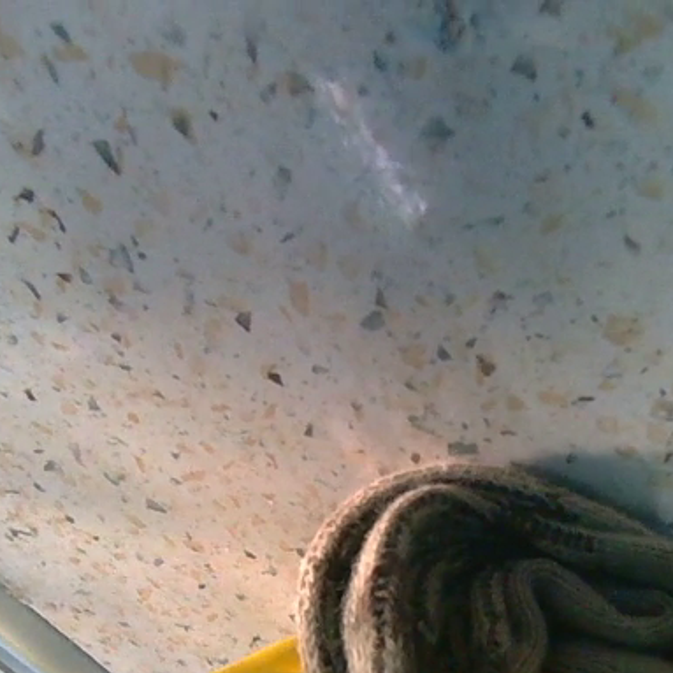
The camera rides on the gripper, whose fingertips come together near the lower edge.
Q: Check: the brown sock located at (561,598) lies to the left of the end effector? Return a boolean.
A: False
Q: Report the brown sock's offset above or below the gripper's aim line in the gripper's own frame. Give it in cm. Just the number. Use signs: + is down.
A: -1.8
